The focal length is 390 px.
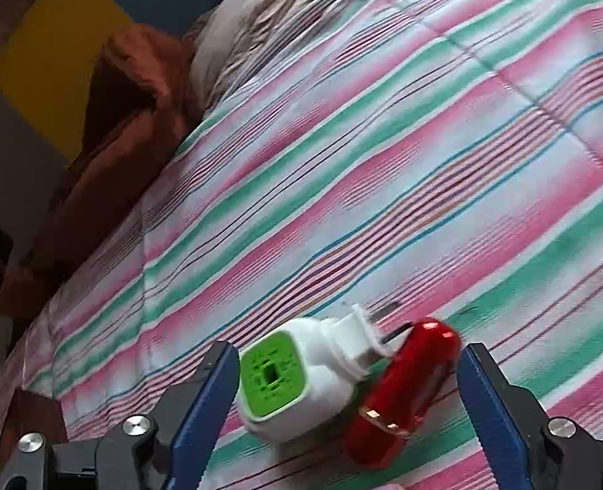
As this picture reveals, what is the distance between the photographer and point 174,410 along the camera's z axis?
84 millimetres

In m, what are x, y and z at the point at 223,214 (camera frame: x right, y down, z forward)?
(-0.063, -0.024, 0.312)

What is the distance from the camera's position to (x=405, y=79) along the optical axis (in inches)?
10.19

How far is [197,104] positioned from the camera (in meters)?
0.547

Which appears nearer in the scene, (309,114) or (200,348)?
(200,348)

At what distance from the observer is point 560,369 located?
13.1 centimetres

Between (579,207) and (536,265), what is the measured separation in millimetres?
38

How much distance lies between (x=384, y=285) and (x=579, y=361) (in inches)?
4.20

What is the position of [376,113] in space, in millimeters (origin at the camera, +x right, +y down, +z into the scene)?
(52, -93, 262)

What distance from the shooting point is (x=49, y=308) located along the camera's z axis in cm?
48.3

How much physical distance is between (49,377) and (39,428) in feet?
0.427

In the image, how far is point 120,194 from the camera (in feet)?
1.326

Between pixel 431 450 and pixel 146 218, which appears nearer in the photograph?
pixel 431 450

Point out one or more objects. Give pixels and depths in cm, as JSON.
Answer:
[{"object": "red cylinder", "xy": [403, 393], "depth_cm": 14.9}]

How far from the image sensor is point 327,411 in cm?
15.5

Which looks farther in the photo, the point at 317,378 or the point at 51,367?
the point at 51,367

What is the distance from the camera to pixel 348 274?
0.220 meters

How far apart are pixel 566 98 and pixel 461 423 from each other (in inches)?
7.43
